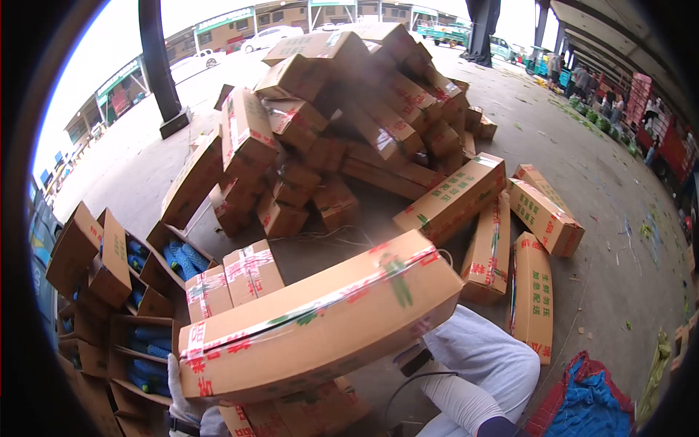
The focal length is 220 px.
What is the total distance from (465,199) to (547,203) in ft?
1.27

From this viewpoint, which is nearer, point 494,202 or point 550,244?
point 550,244

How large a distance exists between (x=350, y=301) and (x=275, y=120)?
73.2 cm

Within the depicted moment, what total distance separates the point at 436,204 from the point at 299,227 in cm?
53.6

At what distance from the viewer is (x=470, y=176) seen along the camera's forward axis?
80.1cm

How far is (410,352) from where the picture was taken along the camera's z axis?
380 millimetres

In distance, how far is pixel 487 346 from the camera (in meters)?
0.43

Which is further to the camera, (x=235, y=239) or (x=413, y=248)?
(x=235, y=239)

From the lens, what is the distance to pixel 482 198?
804 mm

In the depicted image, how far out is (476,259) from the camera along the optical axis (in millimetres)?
709

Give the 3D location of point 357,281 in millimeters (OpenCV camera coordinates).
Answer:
(-18, 90, 335)

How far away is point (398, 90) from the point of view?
786 mm

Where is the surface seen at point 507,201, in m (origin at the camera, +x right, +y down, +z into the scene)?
(0.627, -0.096, 0.871)

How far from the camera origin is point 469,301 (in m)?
0.71

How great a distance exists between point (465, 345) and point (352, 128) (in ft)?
3.13

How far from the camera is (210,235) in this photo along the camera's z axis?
34.97 inches

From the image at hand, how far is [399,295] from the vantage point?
1.006ft

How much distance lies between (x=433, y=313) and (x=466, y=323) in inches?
11.61

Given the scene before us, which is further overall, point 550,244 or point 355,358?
point 550,244

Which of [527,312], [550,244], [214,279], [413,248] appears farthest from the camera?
[550,244]

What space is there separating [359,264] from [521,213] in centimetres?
87.3

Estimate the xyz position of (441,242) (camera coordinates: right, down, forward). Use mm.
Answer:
(266, 74, 793)

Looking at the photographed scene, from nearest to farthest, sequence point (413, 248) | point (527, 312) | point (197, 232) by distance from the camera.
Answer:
point (413, 248) < point (527, 312) < point (197, 232)
